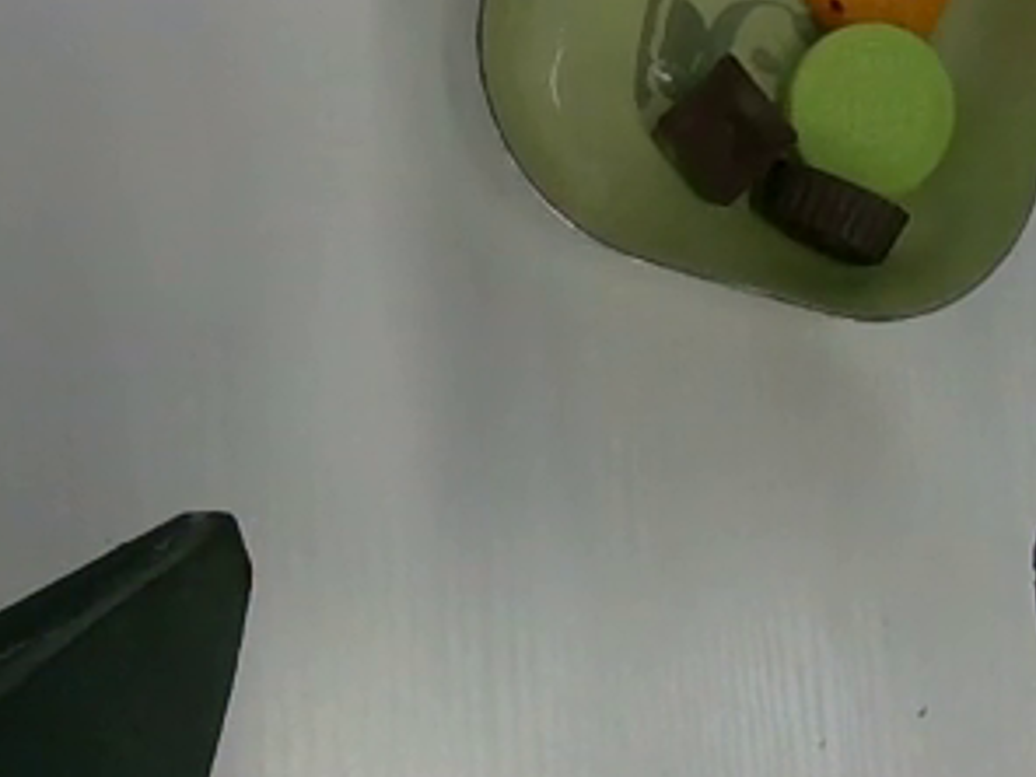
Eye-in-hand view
Suppose a robot must pull the round green cookie, not push it, so it ends up further off-centre in the image. Which side of the round green cookie should the gripper hold, right or left?
(A) right
(B) left
Answer: A
If the round green cookie gets towed away from the middle of the image, which side goes first, right or left?
(A) right
(B) left
Answer: A
